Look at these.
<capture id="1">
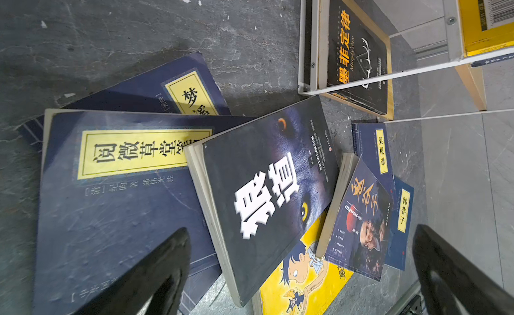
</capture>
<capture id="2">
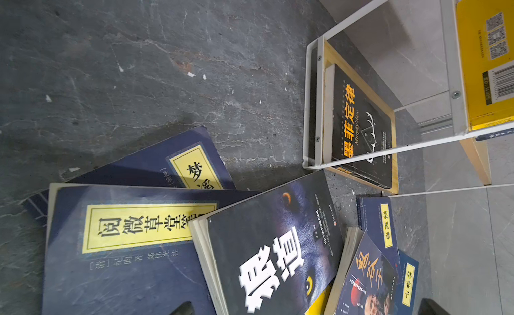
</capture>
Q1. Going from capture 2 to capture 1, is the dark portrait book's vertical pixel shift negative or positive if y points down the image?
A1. negative

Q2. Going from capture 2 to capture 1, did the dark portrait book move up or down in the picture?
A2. up

